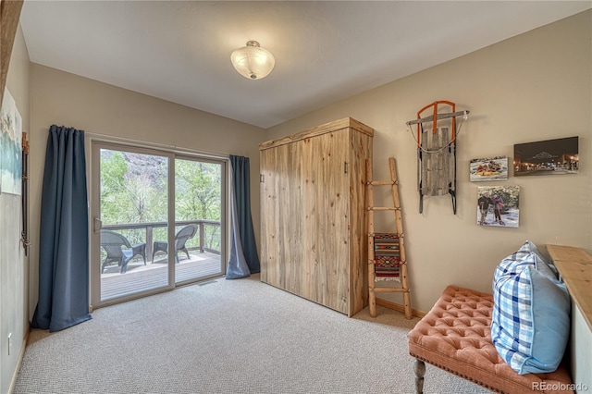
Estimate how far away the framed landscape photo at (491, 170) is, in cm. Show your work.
Edge pixels: (469, 170), (508, 168)
Actual size ≈ 35.6 cm
Size in pixels = √((508 − 469)² + (170 − 168)²) = 39 px
Focal length ≈ 240 px
Depth = focal length × actual size ÷ size in pixels = 240 × 35.6 ÷ 39 = 219.1 cm
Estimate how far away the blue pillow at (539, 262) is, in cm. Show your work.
Edge pixels: (521, 245), (558, 279)
Actual size ≈ 33.6 cm
Size in pixels = √((558 − 521)² + (279 − 245)²) = 50 px
Depth = focal length × actual size ÷ size in pixels = 240 × 33.6 ÷ 50 = 161.3 cm
